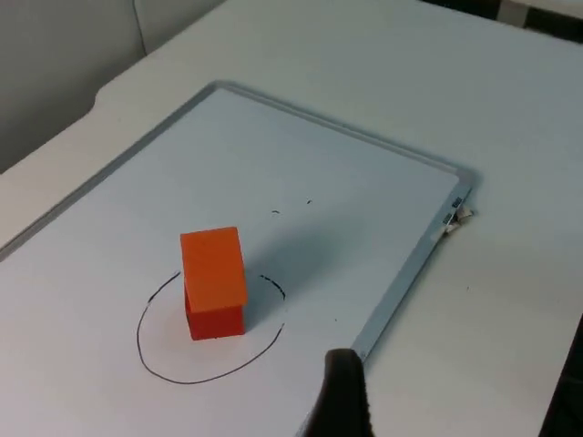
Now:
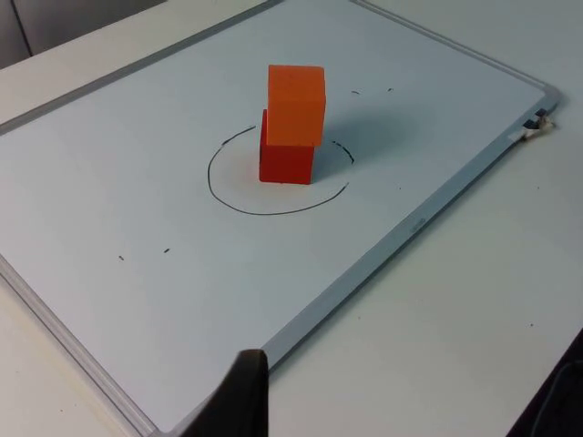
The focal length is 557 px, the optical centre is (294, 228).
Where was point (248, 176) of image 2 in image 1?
[180, 336]
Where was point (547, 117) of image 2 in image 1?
[464, 206]
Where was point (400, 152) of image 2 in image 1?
[330, 275]
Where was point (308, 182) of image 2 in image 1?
[242, 332]
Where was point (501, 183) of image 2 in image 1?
[432, 292]
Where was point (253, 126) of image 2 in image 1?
[178, 272]
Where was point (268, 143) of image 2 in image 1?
[193, 311]
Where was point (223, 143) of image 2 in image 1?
[149, 300]
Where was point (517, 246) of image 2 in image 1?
[459, 365]
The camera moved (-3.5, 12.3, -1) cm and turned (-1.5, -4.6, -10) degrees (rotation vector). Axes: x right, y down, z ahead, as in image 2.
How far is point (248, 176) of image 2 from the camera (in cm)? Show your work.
Same point in image 1: (180, 336)
Lens distortion: small
Corrected for the turn = (180, 336) rotated by (1.5, 4.6, 10) degrees = (211, 302)
Parallax in y = 302 - 176 = 126 px
Pixels from centre = 302 - 228 = 74 px
Depth = (focal length * move down - pixels from centre * move ahead) / parallax = (557 * 12.3 - 74 * (-1)) / 126 = (6851.1 - (-74)) / 126 = 6925.1 / 126 = 55.0 cm
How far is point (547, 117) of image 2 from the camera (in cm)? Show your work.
Same point in image 1: (464, 206)
Lens distortion: small
Corrected for the turn = (464, 206) rotated by (1.5, 4.6, 10) degrees = (517, 225)
Parallax in y = 225 - 117 = 108 px
Pixels from centre = 225 - 228 = -3 px
Depth = (focal length * move down - pixels from centre * move ahead) / parallax = (557 * 12.3 - (-3) * (-1)) / 108 = (6851.1 - 3) / 108 = 6848.1 / 108 = 63.4 cm
